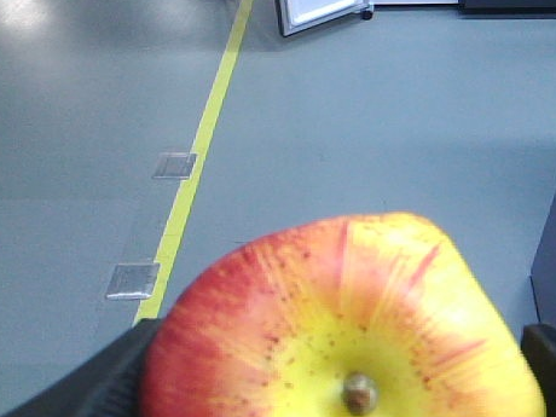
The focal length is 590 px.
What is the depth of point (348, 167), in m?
1.817
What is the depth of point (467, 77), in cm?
209.7
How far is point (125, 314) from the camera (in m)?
1.496
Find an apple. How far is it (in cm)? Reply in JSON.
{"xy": [339, 378], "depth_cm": 10.4}
